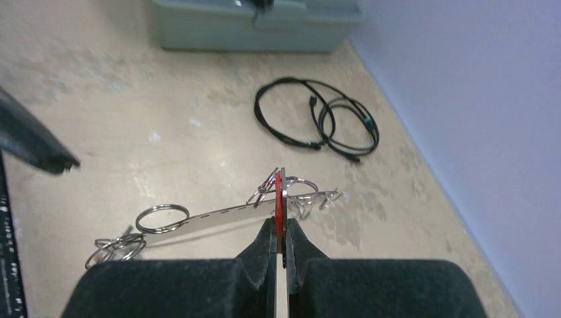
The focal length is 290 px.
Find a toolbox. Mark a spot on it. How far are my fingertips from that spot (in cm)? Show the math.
Where the fingertips would meet: at (282, 213), depth ≈ 14.8 cm
Toolbox: at (300, 26), depth ≈ 56.1 cm
Ahead = object depth - fingertip depth = 56.1 - 14.8 = 41.3 cm
Right of the fingertips ≈ 3.1 cm
Down from the fingertips ≈ -29.3 cm
Straight-line distance = sqrt(ahead^2 + right^2 + down^2) = sqrt(41.3^2 + 3.1^2 + (-29.3)^2) = 50.7 cm
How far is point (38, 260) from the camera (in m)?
0.33
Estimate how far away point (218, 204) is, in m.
0.44
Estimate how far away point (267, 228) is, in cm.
11.8
